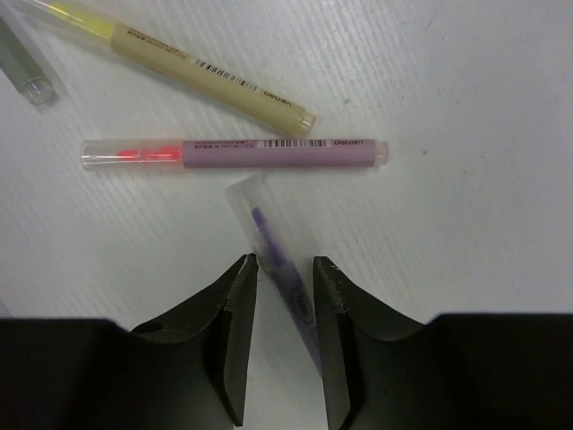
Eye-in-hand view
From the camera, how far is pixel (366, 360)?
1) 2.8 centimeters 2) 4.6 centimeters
2) 4.6 centimeters
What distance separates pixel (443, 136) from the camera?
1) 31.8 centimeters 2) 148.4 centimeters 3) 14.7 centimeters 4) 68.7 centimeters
3) 14.7 centimeters
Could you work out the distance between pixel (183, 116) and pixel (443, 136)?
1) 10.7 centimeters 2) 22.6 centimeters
1) 10.7 centimeters
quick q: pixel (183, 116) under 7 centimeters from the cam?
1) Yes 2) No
2) No
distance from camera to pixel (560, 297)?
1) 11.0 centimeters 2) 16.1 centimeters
2) 16.1 centimeters
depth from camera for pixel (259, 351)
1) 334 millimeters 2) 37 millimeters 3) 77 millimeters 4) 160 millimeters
4) 160 millimeters
